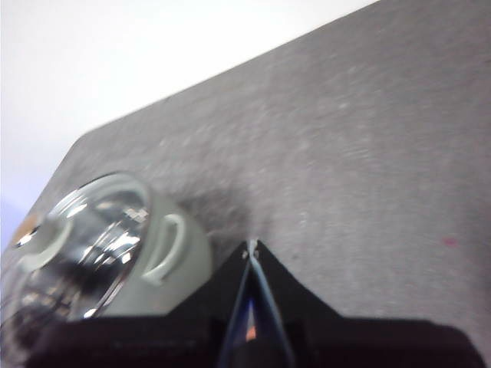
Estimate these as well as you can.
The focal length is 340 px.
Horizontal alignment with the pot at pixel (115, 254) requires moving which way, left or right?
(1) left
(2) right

(1)

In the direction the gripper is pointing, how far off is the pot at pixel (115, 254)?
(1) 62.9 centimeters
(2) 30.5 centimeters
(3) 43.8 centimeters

(2)

